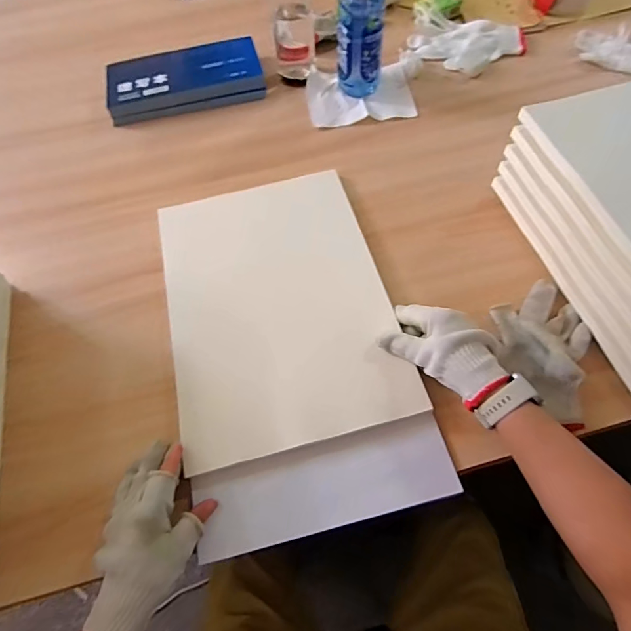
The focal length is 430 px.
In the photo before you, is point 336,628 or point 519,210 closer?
point 519,210

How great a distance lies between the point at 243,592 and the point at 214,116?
28.56 inches

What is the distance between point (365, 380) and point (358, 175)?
13.05 inches

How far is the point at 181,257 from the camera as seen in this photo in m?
0.557

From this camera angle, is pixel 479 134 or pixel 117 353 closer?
pixel 117 353

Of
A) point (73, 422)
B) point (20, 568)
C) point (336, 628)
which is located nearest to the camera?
point (20, 568)

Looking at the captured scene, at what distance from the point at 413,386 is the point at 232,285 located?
0.256 meters

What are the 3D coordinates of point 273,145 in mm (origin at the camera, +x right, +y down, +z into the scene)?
(-67, -268, 676)

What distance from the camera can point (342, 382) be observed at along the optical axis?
47.3 cm

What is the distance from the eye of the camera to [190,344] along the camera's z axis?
0.504m

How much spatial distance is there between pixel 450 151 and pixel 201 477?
55.9 centimetres

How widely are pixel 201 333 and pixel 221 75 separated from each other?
1.531ft

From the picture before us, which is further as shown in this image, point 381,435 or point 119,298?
point 119,298

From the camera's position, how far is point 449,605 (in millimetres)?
542

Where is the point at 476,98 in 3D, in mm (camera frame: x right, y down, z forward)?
(261, -353, 692)

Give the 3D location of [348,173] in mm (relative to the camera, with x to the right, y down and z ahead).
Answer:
(50, -214, 642)

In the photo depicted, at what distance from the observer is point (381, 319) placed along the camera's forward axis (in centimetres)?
49.6

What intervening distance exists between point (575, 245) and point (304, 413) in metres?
0.349

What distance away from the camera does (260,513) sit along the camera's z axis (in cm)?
41.7

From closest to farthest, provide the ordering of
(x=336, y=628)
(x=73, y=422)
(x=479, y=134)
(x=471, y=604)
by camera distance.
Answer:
(x=73, y=422) < (x=471, y=604) < (x=479, y=134) < (x=336, y=628)

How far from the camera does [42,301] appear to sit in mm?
543

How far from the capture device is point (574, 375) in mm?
433

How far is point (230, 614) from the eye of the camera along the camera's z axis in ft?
1.886
